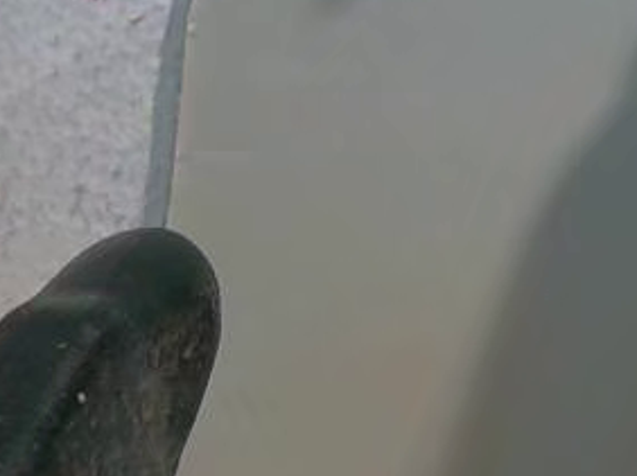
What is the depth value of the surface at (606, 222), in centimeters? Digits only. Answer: 17.9
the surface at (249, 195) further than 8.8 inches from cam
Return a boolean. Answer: false
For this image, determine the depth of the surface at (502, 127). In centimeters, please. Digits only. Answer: 16.9
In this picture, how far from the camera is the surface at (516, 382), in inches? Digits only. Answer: 7.6
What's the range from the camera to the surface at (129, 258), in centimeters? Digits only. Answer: 9.2
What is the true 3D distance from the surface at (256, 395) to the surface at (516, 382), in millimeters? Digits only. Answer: 54
